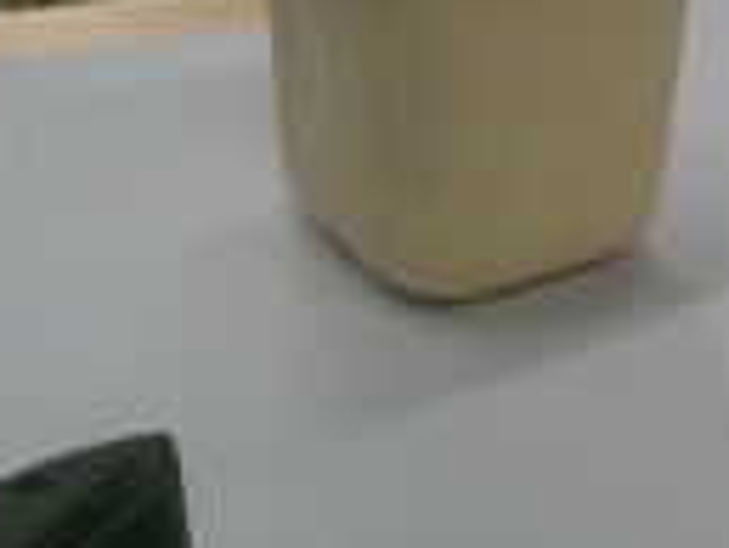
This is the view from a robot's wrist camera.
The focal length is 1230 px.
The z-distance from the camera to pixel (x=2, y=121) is 402 millimeters.
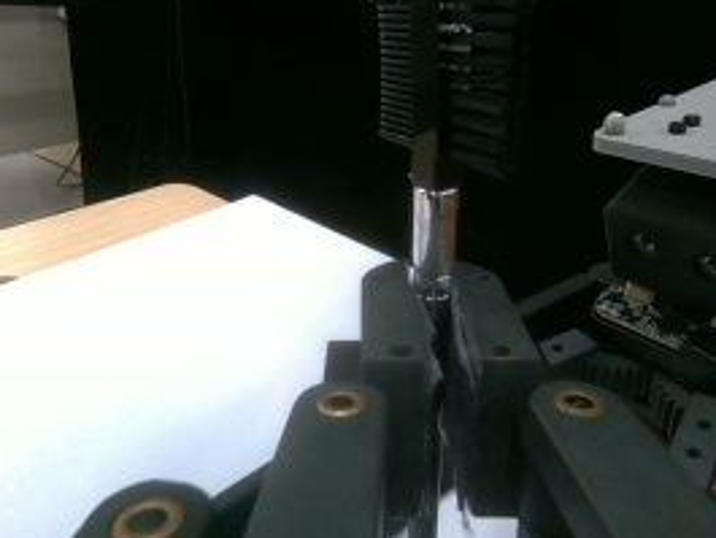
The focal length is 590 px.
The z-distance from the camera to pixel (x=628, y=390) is 179 millimeters.
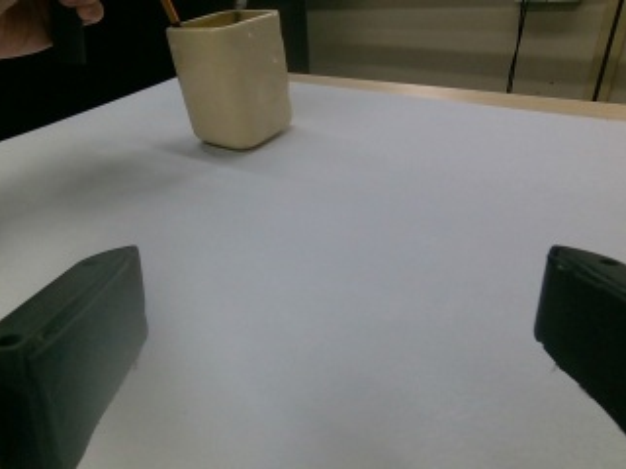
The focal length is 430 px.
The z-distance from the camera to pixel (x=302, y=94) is 525 millimeters.
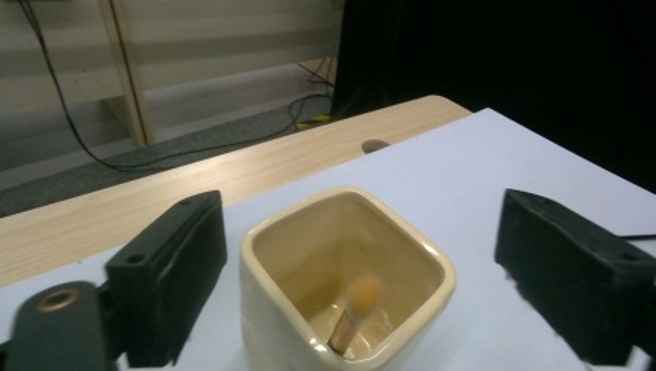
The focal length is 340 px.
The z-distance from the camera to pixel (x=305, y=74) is 1964 millimeters.
